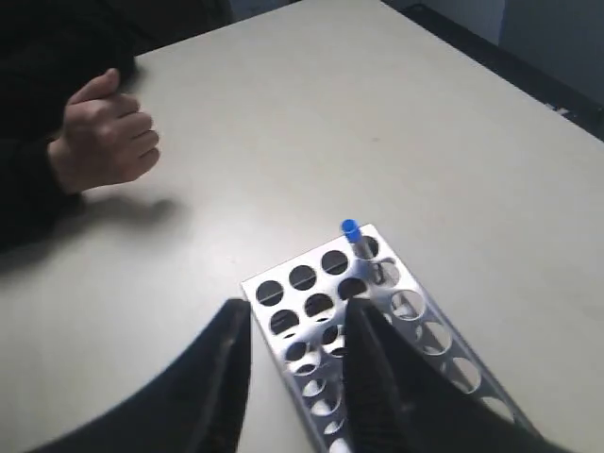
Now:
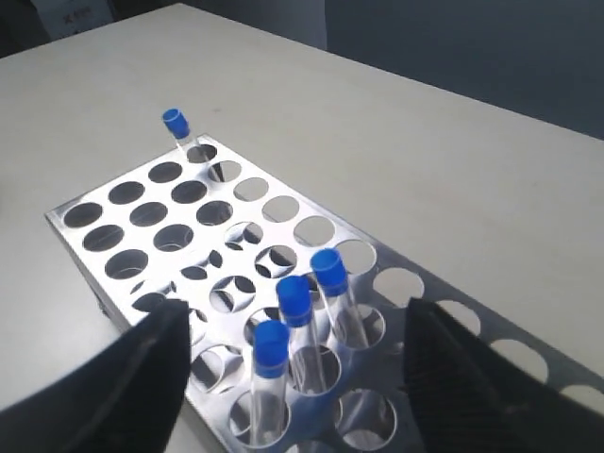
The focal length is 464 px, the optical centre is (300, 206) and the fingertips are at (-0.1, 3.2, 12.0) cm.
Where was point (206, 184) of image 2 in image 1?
[367, 284]
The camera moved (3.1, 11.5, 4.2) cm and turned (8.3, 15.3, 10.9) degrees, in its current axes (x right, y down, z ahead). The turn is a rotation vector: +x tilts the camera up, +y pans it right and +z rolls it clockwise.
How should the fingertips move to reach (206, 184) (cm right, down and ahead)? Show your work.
In image 1: (367, 284)
Lens distortion: small
Without the rotation = (367, 284) rotated by (-8.3, -15.3, -10.9) degrees = (264, 352)
Shift in y = 352 - 184 = 168 px
Pixels from centre = 352 - 206 = 146 px
Depth = (focal length * move down - pixels from centre * move ahead) / shift = (464 * 11.5 - 146 * 4.2) / 168 = (5336 - 613.2) / 168 = 4722.8 / 168 = 28.1 cm
Right of the camera = (x - centre x) * depth / focal length = (206 - 300) * 28.1 / 464 = -5.7 cm
Down from the camera = (y - centre y) * depth / focal length = (184 - 206) * 28.1 / 464 = -1.3 cm
From the fingertips = (right, down, depth) - fingertips = (-5.7, -1.3, 28.1) - (-0.1, 3.2, 12.0) = (-5.6, -4.5, 16.1) cm
Between the fingers? no
